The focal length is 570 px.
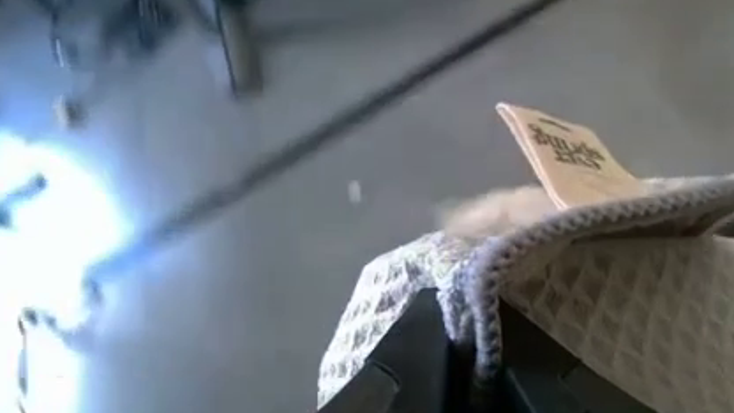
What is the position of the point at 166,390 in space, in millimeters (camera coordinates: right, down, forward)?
(-563, 522, 1639)

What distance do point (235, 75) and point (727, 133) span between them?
1.71 meters

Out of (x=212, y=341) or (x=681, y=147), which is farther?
(x=212, y=341)

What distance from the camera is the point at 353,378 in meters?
0.07

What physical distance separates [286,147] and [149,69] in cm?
105.7

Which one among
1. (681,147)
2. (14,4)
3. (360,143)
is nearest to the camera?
(681,147)

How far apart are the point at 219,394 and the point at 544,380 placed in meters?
1.61

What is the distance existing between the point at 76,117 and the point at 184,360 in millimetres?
1552

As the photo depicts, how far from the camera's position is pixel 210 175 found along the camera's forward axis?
81.04 inches

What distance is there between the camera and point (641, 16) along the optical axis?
1.54 metres

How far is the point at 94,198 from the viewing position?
231.0 centimetres

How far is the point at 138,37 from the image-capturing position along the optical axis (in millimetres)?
2796

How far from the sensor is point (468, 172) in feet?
5.04

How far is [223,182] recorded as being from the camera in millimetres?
2004

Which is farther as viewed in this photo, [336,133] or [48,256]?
[48,256]

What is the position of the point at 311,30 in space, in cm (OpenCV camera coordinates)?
(-21.2, -68.2, 226.0)

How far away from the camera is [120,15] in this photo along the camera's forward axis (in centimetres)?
288.3

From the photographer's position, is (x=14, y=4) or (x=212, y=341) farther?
(x=14, y=4)

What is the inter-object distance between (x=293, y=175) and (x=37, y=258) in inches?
45.54

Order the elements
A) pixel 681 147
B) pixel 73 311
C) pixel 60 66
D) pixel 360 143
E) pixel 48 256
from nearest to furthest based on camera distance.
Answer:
pixel 681 147, pixel 360 143, pixel 73 311, pixel 48 256, pixel 60 66

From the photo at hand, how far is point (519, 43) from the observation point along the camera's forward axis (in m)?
1.71

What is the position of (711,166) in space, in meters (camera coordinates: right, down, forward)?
(0.770, -0.089, 1.221)

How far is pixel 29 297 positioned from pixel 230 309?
0.98 m
